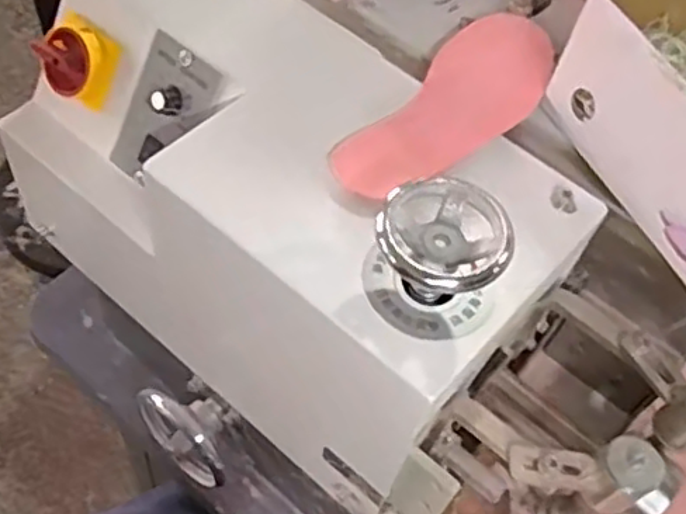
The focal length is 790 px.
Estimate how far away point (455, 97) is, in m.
0.483
